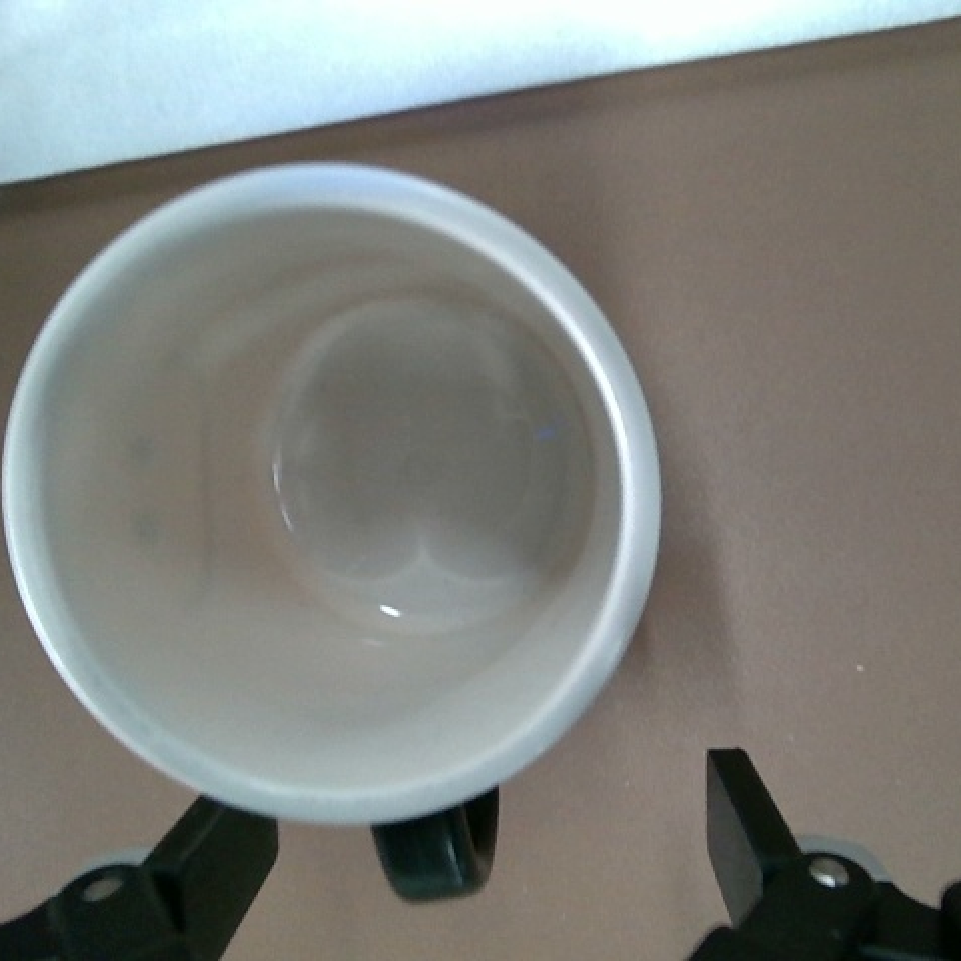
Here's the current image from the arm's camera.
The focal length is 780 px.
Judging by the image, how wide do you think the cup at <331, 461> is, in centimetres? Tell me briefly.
The estimated width of the cup at <331, 461> is 9.9cm.
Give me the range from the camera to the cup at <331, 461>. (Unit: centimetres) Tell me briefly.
From the lens, the cup at <331, 461> is about 19.6cm away.
